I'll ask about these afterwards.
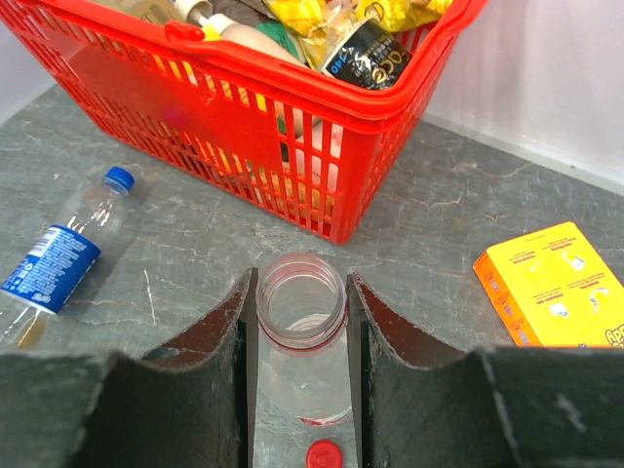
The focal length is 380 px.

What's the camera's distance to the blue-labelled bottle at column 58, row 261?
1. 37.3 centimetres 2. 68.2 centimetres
1
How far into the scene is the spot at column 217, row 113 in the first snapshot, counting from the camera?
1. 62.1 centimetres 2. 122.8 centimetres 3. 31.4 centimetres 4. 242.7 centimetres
3
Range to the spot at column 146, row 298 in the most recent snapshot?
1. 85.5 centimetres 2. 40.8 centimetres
2
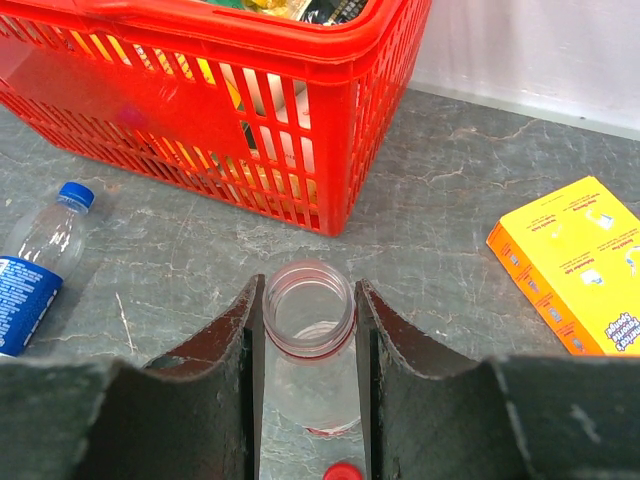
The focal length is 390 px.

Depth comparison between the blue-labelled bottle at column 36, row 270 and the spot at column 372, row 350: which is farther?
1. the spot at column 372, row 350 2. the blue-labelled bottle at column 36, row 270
2
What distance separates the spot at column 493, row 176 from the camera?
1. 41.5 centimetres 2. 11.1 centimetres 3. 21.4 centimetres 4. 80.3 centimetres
1
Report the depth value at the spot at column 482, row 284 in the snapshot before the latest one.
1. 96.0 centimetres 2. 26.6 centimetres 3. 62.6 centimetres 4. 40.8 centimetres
4
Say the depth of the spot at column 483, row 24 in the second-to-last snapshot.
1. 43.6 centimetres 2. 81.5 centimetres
1
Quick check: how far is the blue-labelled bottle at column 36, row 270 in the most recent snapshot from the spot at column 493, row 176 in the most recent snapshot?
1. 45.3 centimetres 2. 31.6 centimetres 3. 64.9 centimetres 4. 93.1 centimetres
1
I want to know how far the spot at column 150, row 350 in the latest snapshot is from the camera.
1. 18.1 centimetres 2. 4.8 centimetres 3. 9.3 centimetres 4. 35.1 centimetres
4
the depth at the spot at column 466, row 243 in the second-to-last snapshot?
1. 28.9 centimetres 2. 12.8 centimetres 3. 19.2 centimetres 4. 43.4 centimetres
4
